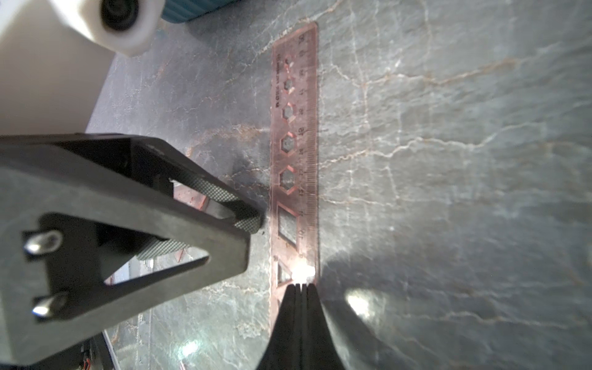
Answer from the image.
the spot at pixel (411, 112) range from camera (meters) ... 0.081
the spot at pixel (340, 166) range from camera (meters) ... 0.098
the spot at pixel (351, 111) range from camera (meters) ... 0.096
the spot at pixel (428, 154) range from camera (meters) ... 0.077
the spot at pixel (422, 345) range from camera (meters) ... 0.076
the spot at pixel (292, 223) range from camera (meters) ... 0.113
